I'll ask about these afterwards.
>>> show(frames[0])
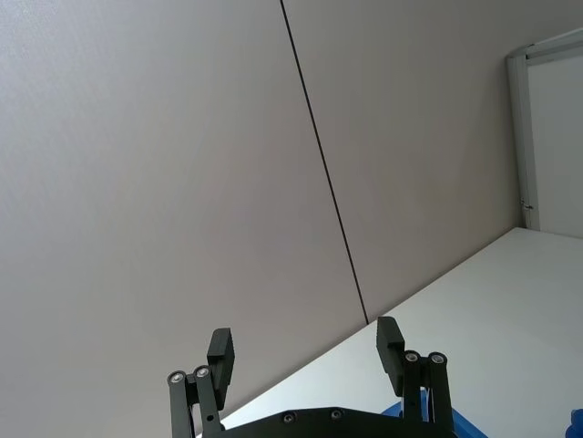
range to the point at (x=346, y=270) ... 0.585m.
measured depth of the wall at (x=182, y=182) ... 0.445m.
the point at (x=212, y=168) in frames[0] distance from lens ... 0.462m.
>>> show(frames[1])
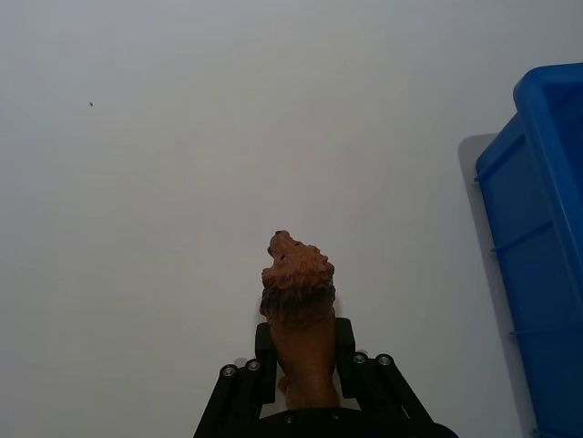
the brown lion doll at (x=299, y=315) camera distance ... 0.155m.
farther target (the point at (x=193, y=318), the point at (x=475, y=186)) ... The point at (x=475, y=186).
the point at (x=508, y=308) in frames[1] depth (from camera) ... 0.197m.
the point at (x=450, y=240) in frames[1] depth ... 0.209m.
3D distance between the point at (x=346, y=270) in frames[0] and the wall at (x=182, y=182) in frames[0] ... 0.294m.
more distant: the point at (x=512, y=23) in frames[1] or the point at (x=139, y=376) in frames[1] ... The point at (x=512, y=23) in frames[1].
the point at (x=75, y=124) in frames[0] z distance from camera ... 0.383m.
